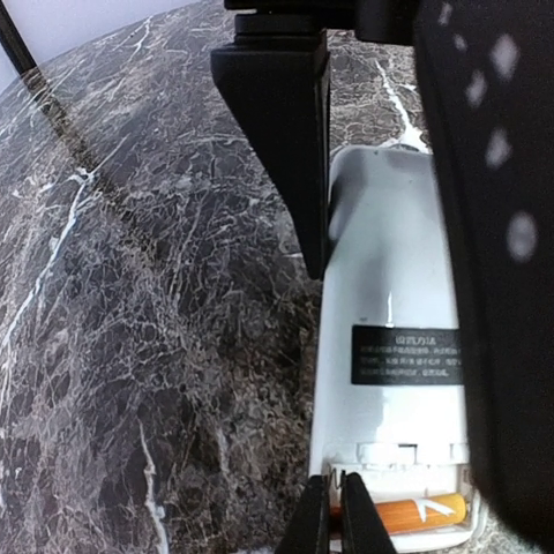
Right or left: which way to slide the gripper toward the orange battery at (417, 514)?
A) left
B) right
B

